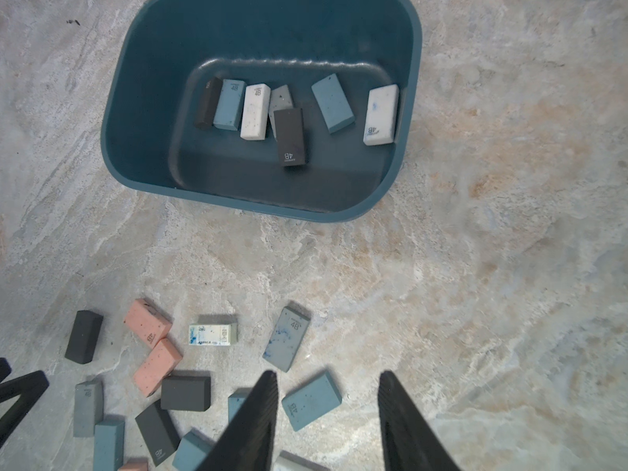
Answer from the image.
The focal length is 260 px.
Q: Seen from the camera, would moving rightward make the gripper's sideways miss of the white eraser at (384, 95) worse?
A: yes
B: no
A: B
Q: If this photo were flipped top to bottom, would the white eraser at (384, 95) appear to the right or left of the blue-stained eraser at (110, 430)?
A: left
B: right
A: B
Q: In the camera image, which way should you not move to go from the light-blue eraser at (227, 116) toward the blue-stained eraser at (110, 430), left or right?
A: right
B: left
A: A
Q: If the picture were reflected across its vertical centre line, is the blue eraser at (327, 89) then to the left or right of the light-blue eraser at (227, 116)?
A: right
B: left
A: B
